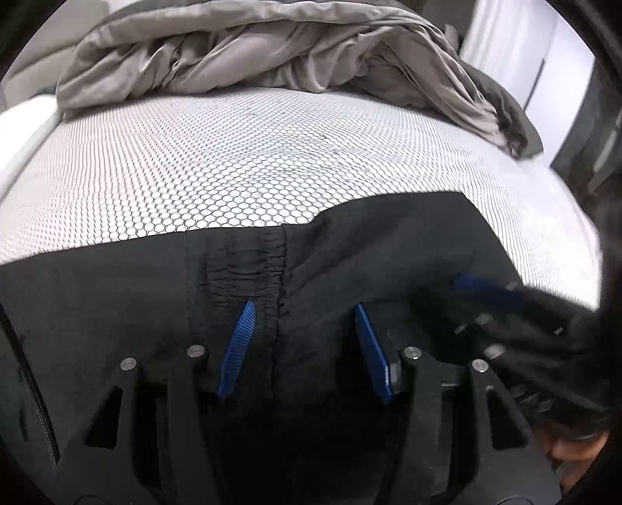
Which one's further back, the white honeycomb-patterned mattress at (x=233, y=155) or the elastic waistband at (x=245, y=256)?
white honeycomb-patterned mattress
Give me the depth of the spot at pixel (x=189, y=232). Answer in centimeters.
15.8
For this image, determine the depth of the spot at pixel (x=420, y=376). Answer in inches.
2.4
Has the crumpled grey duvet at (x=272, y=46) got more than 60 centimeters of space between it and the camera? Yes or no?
no
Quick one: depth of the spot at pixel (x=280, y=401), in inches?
4.1
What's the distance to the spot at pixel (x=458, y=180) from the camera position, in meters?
0.324
